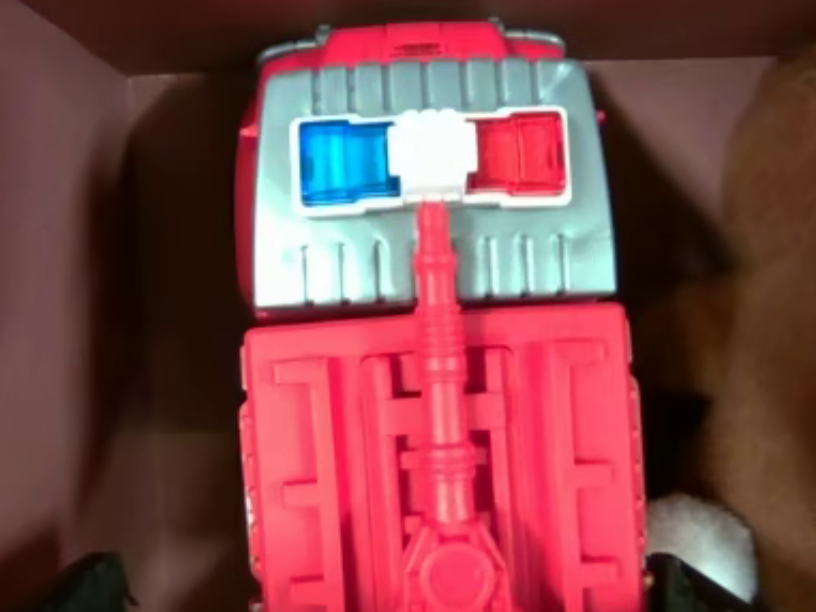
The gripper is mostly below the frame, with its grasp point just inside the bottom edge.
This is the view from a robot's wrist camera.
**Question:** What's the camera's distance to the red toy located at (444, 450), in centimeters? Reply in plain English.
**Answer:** About 8.1 cm from the camera.

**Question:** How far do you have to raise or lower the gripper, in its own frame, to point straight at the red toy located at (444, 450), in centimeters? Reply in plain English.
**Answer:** Target offset 2.5 cm up.

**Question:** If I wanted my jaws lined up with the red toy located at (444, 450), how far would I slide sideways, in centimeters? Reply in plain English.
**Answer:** Best guess: 0.8 cm to the right.

